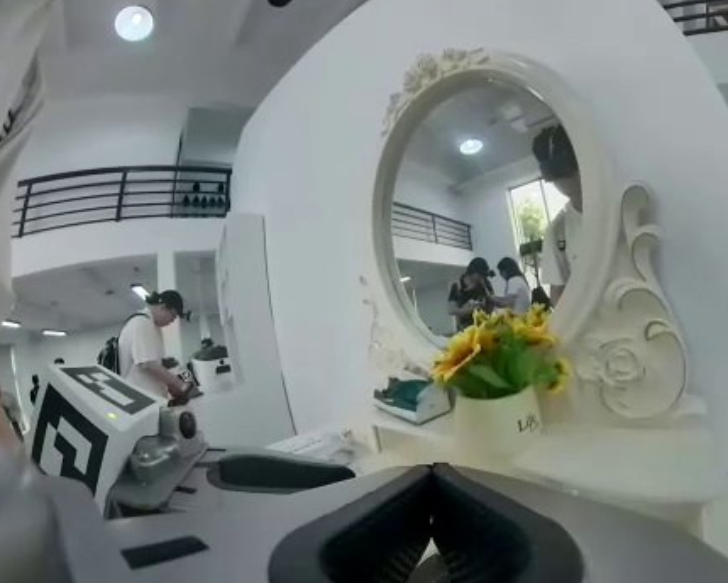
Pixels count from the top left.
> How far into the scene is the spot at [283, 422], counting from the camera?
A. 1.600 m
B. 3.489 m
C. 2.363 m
A. 1.600 m
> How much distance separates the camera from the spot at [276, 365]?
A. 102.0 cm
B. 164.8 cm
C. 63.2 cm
B. 164.8 cm
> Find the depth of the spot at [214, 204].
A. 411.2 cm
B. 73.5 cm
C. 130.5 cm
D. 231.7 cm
A. 411.2 cm
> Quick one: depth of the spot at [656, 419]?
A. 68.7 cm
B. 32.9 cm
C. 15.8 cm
C. 15.8 cm
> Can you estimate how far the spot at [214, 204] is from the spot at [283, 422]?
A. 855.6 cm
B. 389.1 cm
B. 389.1 cm
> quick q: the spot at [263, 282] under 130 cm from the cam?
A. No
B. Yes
A. No
